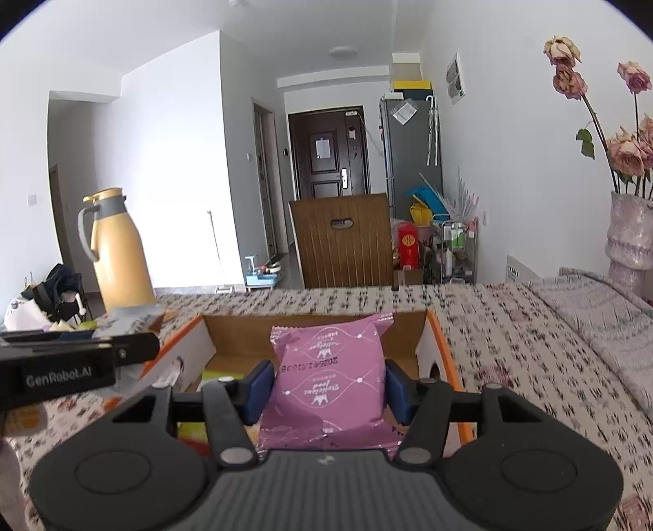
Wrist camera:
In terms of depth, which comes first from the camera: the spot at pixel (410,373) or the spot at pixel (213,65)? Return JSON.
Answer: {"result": "spot at pixel (410,373)"}
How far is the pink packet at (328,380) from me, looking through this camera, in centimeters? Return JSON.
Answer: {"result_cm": 12.1}
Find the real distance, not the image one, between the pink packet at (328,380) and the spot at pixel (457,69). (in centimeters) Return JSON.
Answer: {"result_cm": 234.1}
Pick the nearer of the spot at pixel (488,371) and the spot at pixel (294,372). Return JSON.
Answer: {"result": "spot at pixel (294,372)"}
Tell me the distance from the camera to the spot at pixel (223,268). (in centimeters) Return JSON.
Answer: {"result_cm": 284.7}
